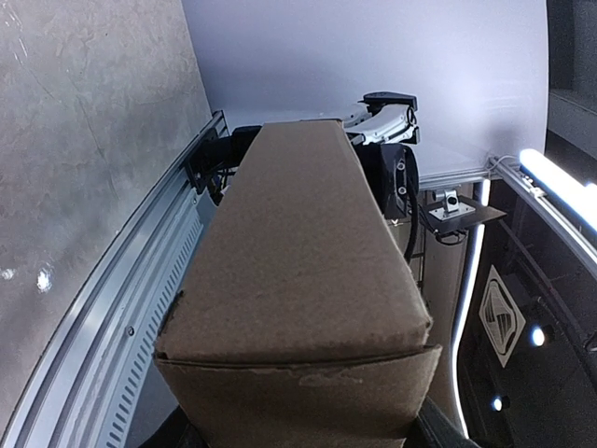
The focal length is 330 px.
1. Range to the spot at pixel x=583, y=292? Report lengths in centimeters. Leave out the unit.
219.5
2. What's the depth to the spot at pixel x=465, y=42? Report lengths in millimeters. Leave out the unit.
652
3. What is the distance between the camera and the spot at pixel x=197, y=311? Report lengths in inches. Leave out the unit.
2.4
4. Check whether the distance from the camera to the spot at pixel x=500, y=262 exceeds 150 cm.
Yes
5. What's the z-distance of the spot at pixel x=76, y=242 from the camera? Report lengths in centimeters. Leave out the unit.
25.5
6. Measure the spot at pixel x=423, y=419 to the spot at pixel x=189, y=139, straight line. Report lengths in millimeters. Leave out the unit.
583
